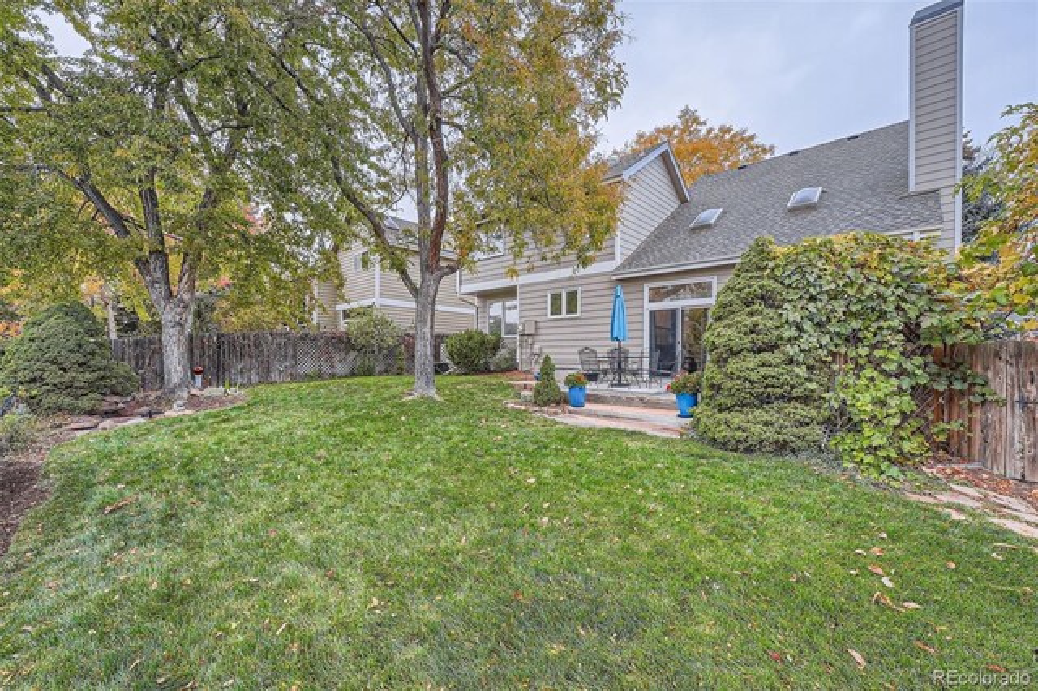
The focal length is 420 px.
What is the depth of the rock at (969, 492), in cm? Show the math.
Endpoints: (949, 484), (983, 496)
True span: about 31.7 cm
Span in the image = sqrt((983 - 949)^2 + (496 - 484)^2) = 36 px
Depth = focal length * true span / span in the image = 420 * 31.7 / 36 = 369.8 cm
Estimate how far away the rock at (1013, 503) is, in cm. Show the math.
Endpoints: (988, 497), (1037, 510)
True span: about 42.7 cm
Span in the image = sqrt((1037 - 988)^2 + (510 - 497)^2) = 51 px
Depth = focal length * true span / span in the image = 420 * 42.7 / 51 = 351.6 cm
